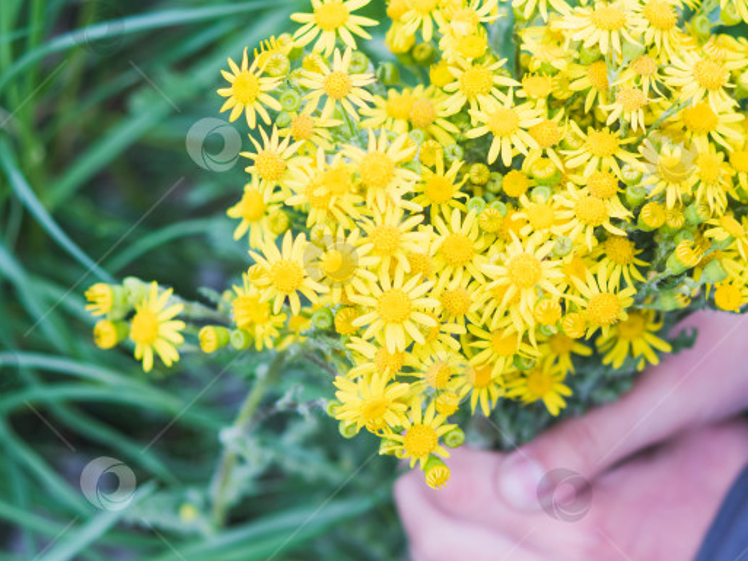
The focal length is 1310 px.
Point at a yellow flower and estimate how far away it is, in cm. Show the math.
Location: (524, 277)
Endpoints: (512, 322), (537, 235)
Span in the image = sqrt((537 - 512)^2 + (322 - 235)^2) = 91 px
Actual span ≈ 2.7 cm
Distance = focal length * actual span / span in the image = 1310 * 2.7 / 91 = 38.9 cm
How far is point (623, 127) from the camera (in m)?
0.40
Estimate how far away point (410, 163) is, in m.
0.40
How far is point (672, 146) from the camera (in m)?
0.40
